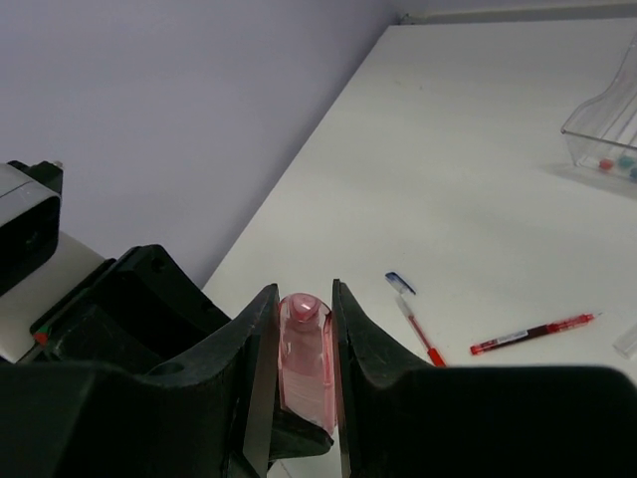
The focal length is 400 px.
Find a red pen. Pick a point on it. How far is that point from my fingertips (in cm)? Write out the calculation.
Where the fingertips would meet: at (306, 292), depth ≈ 14.9 cm
Red pen: at (578, 321), depth ≈ 36.0 cm
Forward = object depth − fingertip depth = 36.0 − 14.9 = 21.1 cm
Right of the fingertips ≈ 24.4 cm
Down from the fingertips ≈ 5.4 cm
Distance = √(forward² + right² + down²) = √(21.1² + 24.4² + 5.4²) = 32.7 cm
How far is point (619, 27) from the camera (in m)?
0.471
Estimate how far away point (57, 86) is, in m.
0.537
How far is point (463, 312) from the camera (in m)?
0.433
